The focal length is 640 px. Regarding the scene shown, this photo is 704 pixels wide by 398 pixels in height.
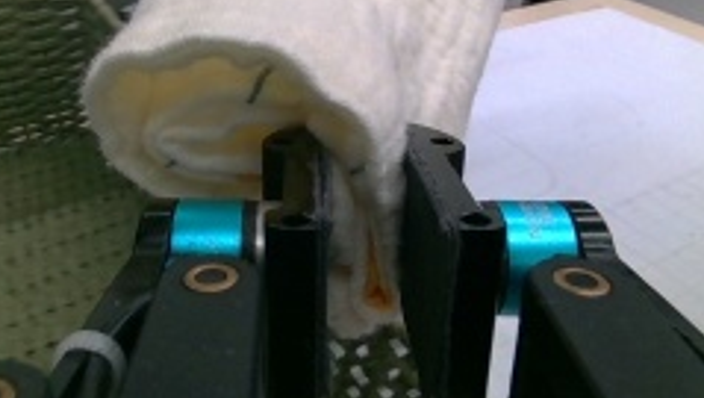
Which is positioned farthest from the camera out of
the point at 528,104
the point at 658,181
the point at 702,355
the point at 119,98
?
the point at 528,104

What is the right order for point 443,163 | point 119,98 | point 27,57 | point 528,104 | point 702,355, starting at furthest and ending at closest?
point 528,104
point 27,57
point 119,98
point 443,163
point 702,355

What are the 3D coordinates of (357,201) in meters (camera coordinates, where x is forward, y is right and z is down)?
(0.104, 0.001, 0.000)

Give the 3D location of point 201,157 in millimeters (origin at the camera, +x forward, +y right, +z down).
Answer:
(125, -30, -8)

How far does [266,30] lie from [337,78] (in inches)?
0.60

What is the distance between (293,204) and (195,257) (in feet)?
0.053

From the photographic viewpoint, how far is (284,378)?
0.084m

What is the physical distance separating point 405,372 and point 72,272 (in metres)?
0.225

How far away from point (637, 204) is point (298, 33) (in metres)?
0.402

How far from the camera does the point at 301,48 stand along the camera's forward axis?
101 mm

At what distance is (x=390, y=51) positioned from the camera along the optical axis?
0.129m

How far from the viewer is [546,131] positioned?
0.523 meters

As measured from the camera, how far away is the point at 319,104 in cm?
9.8

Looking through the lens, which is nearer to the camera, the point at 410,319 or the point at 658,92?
the point at 410,319

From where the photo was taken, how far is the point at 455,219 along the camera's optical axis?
8.0 centimetres

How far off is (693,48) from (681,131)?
7.70 inches

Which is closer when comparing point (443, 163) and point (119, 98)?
point (443, 163)

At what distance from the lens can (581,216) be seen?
3.38 inches

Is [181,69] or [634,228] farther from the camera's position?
[634,228]

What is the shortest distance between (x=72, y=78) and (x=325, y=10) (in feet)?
1.193

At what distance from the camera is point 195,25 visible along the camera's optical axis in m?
0.107

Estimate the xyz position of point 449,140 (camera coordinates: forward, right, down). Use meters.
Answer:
(0.107, 0.016, -0.010)

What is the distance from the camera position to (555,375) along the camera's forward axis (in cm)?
6.7
